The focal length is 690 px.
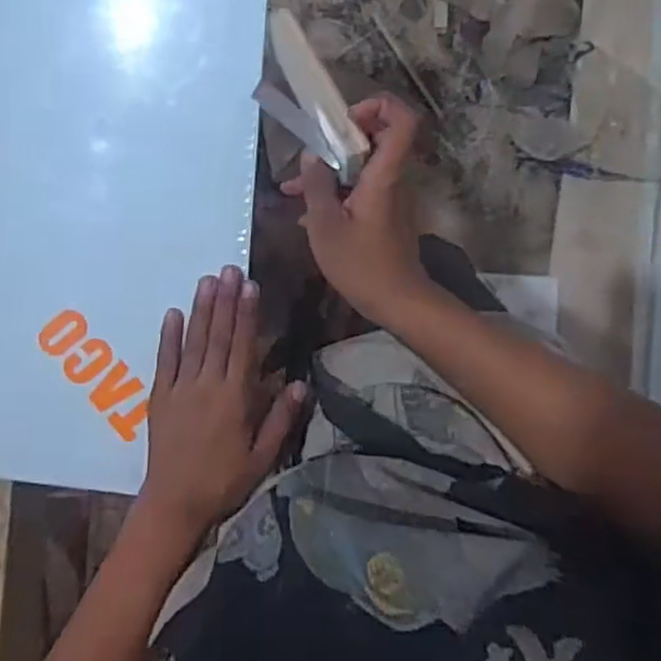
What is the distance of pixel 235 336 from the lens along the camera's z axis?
527 mm

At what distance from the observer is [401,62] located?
122.8 cm

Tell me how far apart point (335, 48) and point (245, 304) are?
87.4 cm

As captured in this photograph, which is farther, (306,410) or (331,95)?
(306,410)

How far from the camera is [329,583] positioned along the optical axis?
371 millimetres

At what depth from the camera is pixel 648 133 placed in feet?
4.058

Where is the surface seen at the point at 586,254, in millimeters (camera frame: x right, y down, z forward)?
(456, -154, 1310)

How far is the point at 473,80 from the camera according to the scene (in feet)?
4.053

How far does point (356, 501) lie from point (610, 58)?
109.0 centimetres

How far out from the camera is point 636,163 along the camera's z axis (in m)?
1.242

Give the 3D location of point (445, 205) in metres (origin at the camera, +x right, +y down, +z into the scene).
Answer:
(0.214, -0.249, 1.325)

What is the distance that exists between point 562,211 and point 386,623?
108.1cm

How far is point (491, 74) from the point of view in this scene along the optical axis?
122.6cm

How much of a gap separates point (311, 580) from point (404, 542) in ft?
0.164

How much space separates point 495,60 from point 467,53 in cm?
5.1

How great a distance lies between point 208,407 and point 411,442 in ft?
0.481

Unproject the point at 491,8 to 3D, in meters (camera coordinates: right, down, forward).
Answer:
(0.287, -0.575, 1.176)

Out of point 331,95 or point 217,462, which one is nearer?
point 331,95

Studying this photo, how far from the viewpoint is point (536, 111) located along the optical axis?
124.2cm

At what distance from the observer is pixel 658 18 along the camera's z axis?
3.933ft
